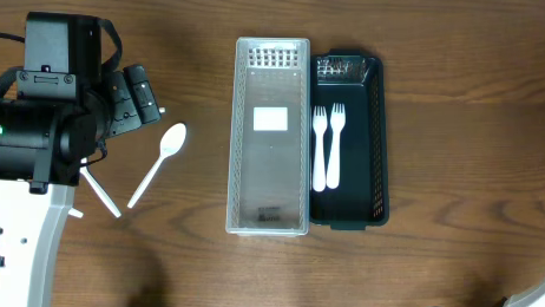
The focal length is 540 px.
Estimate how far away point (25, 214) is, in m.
0.388
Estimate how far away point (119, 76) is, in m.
0.573
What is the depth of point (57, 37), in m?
0.441
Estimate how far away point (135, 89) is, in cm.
59.8
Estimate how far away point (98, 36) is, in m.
0.482
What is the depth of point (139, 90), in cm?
59.8
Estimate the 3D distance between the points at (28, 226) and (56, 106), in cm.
9.0
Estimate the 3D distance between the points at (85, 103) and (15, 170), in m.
0.106
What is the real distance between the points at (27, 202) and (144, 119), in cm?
22.9
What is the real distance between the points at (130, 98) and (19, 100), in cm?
17.0
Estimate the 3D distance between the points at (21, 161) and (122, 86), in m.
0.198
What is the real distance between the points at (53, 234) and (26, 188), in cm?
4.7
